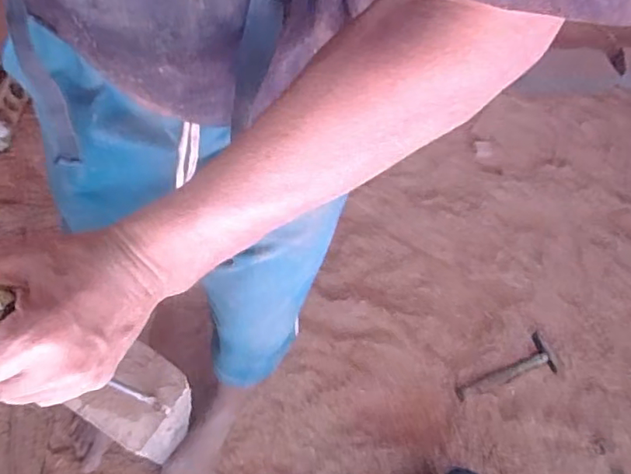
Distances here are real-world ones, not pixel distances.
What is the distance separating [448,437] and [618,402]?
361mm

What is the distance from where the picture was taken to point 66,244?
1.000 feet

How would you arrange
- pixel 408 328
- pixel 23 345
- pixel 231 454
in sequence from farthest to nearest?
pixel 408 328, pixel 231 454, pixel 23 345

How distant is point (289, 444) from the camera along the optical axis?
0.976 m

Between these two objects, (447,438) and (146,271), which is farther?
(447,438)

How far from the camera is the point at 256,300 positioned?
60.1cm

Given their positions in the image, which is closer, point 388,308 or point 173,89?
point 173,89

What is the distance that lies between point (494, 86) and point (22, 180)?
1.075 m

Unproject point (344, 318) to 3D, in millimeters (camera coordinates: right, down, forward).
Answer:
(56, 169, 1124)

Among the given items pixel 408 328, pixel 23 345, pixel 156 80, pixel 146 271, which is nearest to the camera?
pixel 23 345

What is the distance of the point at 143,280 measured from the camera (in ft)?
1.029

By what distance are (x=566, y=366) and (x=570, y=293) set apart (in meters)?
0.169

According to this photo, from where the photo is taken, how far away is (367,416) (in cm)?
101.3

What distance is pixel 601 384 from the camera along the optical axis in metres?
1.137

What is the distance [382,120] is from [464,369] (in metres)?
0.904

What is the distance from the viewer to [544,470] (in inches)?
39.33

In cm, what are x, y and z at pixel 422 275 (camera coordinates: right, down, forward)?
(23.0, 8.9, 124.5)

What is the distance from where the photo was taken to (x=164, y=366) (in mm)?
434

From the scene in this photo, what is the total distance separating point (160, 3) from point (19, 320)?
8.01 inches

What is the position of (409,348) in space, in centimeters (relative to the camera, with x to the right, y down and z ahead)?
(18.3, 22.3, 110.1)

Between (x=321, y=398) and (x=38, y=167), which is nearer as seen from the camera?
(x=321, y=398)

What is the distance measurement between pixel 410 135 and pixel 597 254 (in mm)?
1190

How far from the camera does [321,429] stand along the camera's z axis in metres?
0.999
